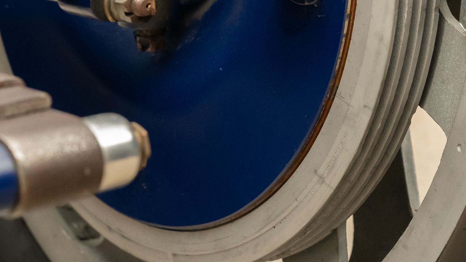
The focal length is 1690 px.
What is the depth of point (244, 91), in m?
0.878
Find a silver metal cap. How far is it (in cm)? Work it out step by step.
Location: (119, 148)
Edge pixels: (111, 113), (126, 184)
Span in the image = √((126 - 111)² + (184 - 113)²) = 73 px
Real span ≈ 2.8 cm
Distance from the camera = focal length × real span / span in the image = 1690 × 2.8 / 73 = 64.8 cm
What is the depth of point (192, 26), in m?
0.921
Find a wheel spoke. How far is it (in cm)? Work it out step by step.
Location: (447, 71)
Edge pixels: (444, 134), (451, 13)
Span in the image = √((451 - 444)² + (134 - 13)²) = 121 px
Real span ≈ 5.8 cm
Distance from the camera = focal length × real span / span in the image = 1690 × 5.8 / 121 = 81.0 cm
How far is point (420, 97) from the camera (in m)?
0.826
